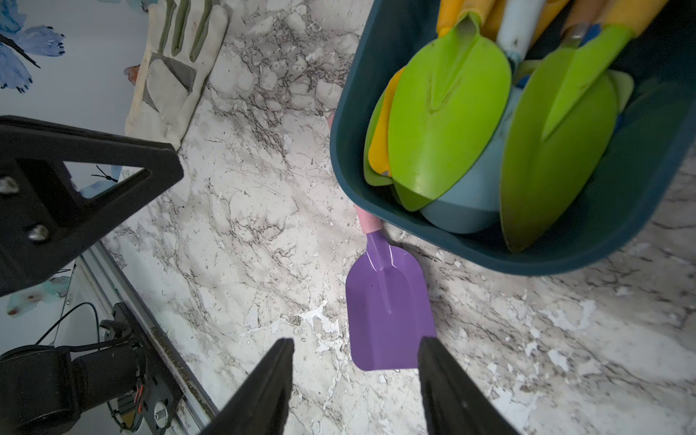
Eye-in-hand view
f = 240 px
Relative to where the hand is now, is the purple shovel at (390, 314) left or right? right
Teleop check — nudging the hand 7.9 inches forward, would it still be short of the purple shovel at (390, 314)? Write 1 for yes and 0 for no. 0
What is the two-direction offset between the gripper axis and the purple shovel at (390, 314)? 1.3 inches to the right, 2.7 inches down
